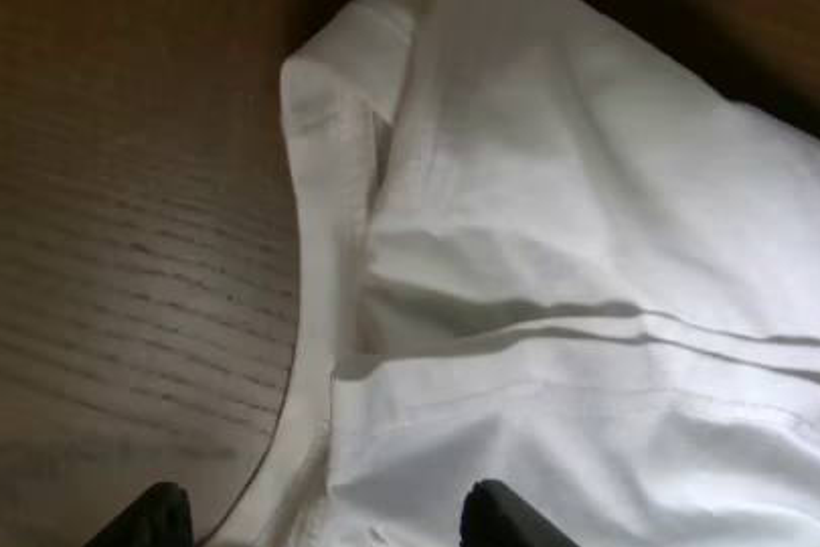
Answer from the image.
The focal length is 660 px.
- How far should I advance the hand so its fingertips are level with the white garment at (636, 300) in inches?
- about 3.3 inches
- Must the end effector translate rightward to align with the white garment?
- yes
